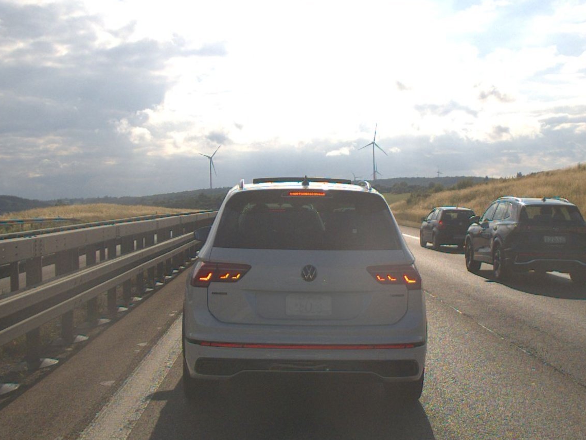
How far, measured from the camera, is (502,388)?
22.4 ft

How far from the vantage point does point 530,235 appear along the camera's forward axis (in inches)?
628

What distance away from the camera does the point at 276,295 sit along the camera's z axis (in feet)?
18.3

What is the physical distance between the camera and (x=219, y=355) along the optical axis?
555 centimetres

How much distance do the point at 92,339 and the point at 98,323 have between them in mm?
1131

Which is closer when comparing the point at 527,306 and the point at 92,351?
the point at 92,351

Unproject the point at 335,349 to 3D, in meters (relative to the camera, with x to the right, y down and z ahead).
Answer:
(0.28, 0.81, 5.49)

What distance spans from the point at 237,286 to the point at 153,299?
8.39m

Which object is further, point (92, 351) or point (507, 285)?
point (507, 285)

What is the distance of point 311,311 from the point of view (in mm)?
5667

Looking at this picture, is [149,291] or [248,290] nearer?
[248,290]

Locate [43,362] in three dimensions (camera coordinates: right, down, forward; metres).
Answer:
(-2.49, 1.36, 8.33)

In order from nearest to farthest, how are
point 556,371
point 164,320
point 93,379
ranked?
point 93,379 → point 556,371 → point 164,320

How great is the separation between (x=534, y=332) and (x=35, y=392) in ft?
19.5

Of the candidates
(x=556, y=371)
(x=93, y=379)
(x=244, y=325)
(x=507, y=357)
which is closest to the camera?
(x=244, y=325)

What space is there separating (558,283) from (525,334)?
23.1 feet

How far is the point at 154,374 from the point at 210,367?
6.38 ft

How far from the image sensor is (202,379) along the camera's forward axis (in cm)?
530

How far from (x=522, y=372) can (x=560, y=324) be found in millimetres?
3370

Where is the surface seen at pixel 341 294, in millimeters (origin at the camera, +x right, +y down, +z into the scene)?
(331, 487, 5678)

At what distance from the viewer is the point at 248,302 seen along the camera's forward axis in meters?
5.59

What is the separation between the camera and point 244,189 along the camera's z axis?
6.10 meters

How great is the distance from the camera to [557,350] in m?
8.65
